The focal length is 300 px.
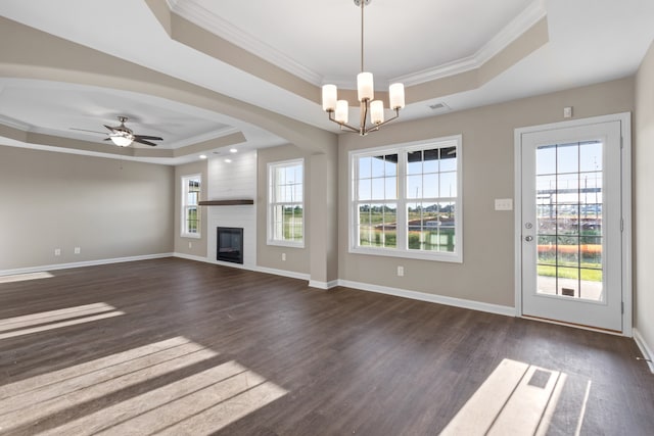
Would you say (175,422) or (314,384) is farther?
(314,384)

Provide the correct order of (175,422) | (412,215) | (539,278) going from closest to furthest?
1. (175,422)
2. (539,278)
3. (412,215)

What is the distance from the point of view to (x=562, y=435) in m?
1.72

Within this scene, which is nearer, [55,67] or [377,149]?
[55,67]

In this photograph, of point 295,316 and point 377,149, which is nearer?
point 295,316

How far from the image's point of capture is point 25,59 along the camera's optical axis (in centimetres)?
227

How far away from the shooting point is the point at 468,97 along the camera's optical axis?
3.57m

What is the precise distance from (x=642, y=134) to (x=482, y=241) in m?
1.78

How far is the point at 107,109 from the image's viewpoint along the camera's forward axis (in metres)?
4.77

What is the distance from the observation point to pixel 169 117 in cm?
524

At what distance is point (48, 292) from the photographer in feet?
15.6

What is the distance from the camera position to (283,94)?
349 cm

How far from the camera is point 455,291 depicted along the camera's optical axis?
4.07m

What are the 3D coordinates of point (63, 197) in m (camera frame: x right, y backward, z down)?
(-5.95, -6.82, -0.46)

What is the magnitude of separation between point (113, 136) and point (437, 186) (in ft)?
17.0

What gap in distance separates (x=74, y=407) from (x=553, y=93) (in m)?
5.17

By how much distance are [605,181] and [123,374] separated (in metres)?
4.82

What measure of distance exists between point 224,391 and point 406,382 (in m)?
1.32

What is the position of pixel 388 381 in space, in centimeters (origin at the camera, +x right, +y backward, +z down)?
(46, -227, 123)

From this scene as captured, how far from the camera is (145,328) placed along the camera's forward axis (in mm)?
3311

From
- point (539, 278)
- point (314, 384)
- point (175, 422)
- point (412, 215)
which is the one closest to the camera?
point (175, 422)

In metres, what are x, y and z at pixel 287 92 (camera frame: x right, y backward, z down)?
(-0.45, -3.43, -1.43)

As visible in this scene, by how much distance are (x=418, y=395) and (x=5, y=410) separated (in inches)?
105
